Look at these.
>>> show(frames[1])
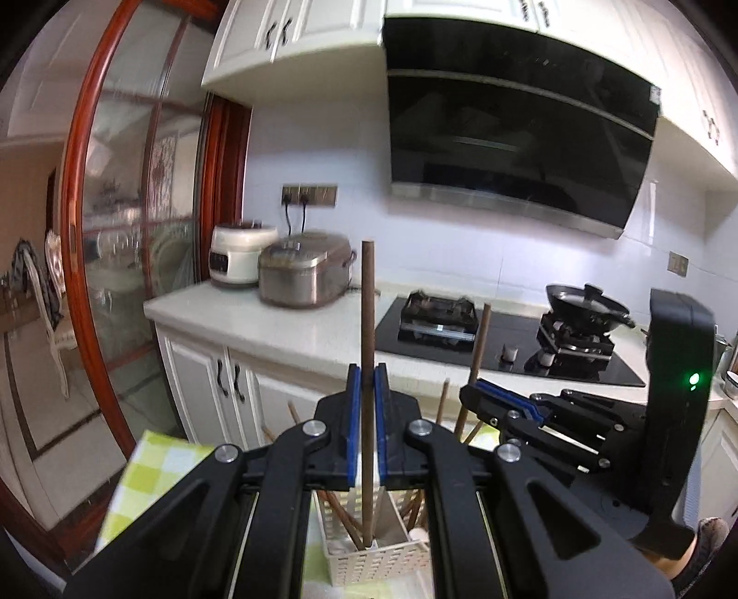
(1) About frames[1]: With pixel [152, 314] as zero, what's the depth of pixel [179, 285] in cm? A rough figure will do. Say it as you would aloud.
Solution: thirty-six centimetres
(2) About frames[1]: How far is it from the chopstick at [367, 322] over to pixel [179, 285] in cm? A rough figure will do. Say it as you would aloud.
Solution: one hundred thirty-one centimetres
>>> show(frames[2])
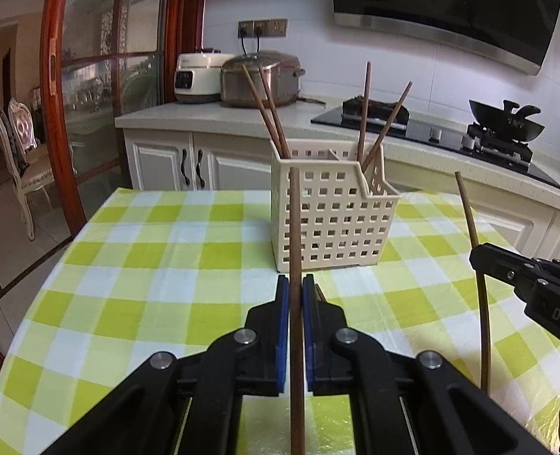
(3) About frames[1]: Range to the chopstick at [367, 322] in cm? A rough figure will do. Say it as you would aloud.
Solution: fourteen centimetres
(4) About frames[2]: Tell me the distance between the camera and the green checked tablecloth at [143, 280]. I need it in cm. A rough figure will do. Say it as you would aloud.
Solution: thirty-one centimetres
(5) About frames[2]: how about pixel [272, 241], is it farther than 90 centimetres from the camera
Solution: no
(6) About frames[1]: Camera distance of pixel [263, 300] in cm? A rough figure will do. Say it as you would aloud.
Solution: ninety centimetres
